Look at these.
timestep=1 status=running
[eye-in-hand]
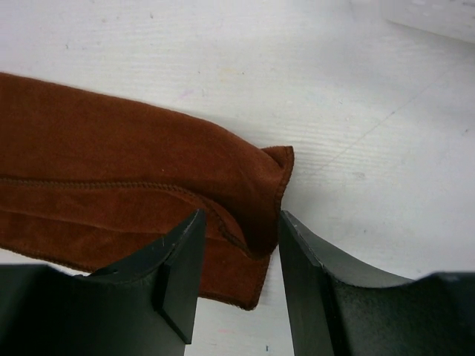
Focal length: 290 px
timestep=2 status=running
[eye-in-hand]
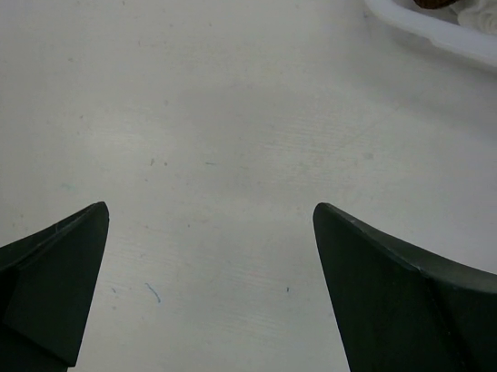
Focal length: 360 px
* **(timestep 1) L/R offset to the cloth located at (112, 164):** Left by 10.6 centimeters.
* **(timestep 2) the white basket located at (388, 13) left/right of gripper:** Right.
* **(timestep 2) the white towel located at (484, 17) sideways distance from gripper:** Right by 20.1 centimeters.
